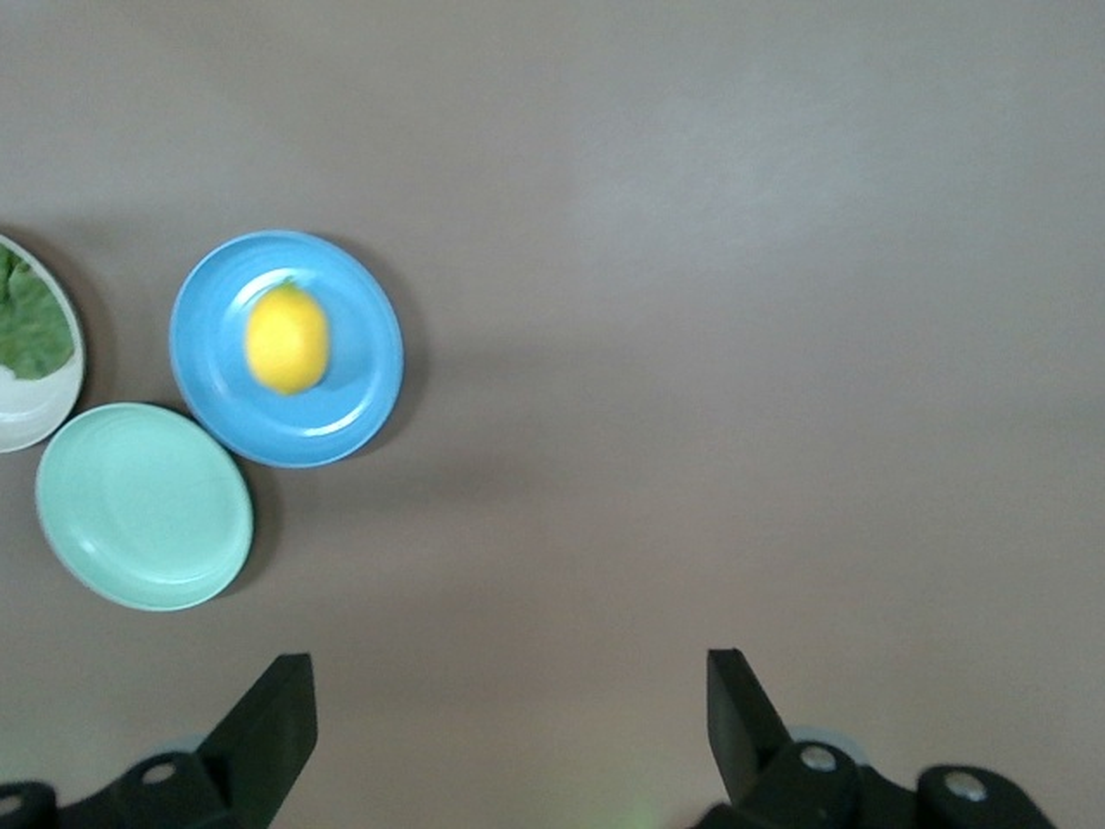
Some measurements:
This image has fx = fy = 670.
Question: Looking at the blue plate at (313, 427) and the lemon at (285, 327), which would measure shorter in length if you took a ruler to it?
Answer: The lemon

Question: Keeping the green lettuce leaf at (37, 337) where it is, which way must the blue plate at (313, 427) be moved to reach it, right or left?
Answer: Left

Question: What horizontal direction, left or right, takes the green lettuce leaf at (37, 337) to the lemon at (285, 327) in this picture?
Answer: Right

